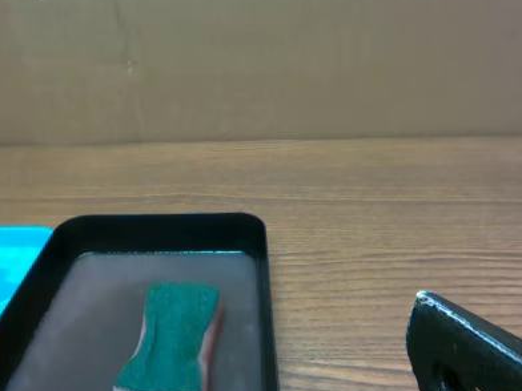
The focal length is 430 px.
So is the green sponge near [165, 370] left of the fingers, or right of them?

left

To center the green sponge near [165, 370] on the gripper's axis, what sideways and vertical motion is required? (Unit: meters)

left: 0.021 m, then down: 0.157 m

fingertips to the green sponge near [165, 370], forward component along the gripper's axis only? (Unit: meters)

0.112 m

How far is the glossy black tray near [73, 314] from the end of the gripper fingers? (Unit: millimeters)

282 mm

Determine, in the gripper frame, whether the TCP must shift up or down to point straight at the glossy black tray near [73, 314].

down

